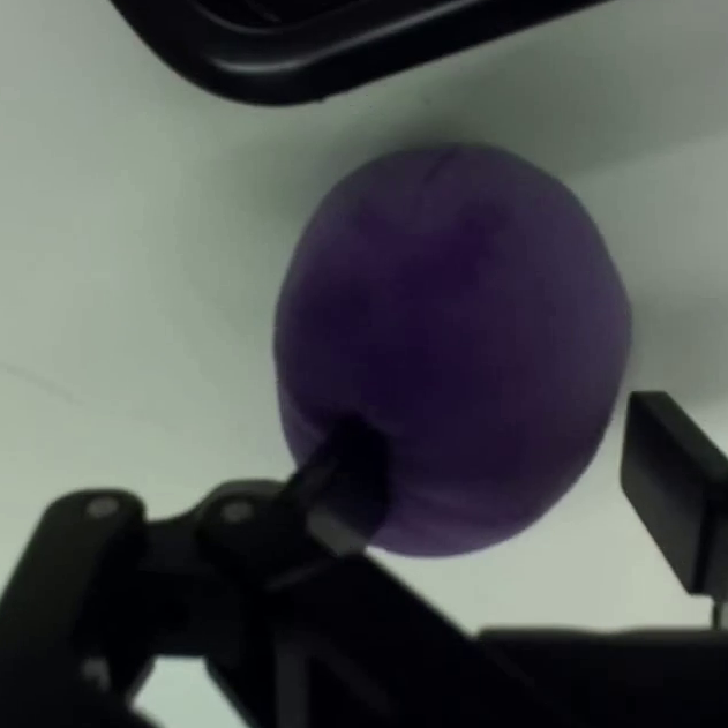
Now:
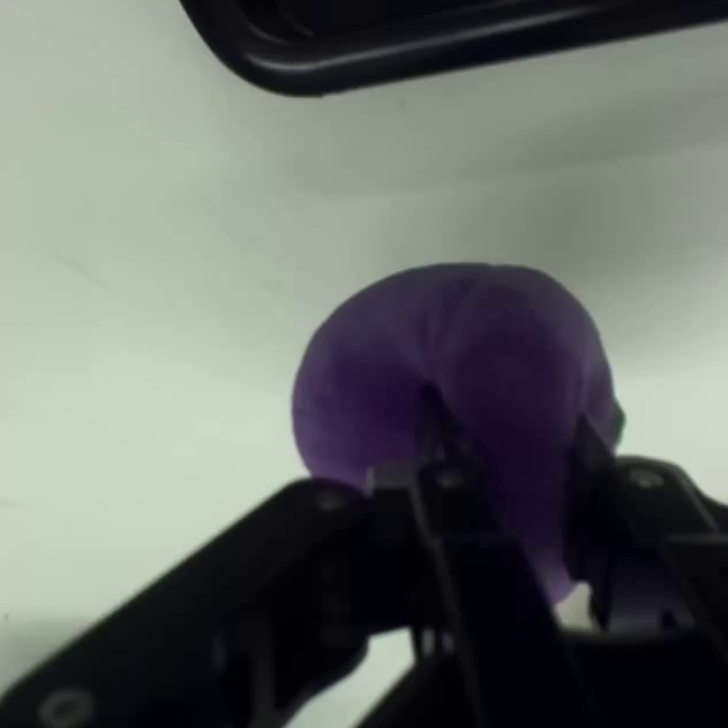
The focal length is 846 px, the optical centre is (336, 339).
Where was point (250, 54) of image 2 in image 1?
[215, 58]
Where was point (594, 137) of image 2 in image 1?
[693, 106]
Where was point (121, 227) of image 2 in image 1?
[75, 317]
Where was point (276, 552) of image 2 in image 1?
on the gripper
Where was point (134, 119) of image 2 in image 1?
[72, 176]
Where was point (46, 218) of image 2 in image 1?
out of view
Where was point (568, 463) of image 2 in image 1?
on the gripper
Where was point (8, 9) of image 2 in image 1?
out of view
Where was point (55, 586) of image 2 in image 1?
out of view
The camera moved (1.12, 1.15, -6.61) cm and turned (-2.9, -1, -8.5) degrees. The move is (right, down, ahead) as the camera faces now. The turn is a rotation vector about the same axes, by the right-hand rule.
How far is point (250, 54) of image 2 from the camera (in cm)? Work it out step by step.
Match in image 1: (215, 58)
Lens distortion: small
Corrected for the turn = (215, 58) rotated by (2.9, 1, 8.5) degrees = (275, -4)
Disparity in y = -4 − 54 = -58 px
Pixels from centre = -4 − 339 = -343 px
Depth = (focal length × move down − pixels from centre × move ahead) / disparity = (846 × 1.15 − (-343) × (-6.61)) / (-58) = (972.9 − 2267.23) / (-58) = -1294.33 / (-58) = 22.3 cm
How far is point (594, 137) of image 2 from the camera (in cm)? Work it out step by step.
Match in image 1: (693, 106)
Lens distortion: small
Corrected for the turn = (693, 106) rotated by (2.9, 1, 8.5) degrees = (750, 115)
Disparity in x = 750 − 594 = 156 px
Pixels from centre = 750 − 336 = 414 px
Depth = (focal length × move right − pixels from centre × move ahead) / disparity = (846 × 1.12 − 414 × (-6.61)) / 156 = (947.52 − (-2736.54)) / 156 = 3684.06 / 156 = 23.6 cm
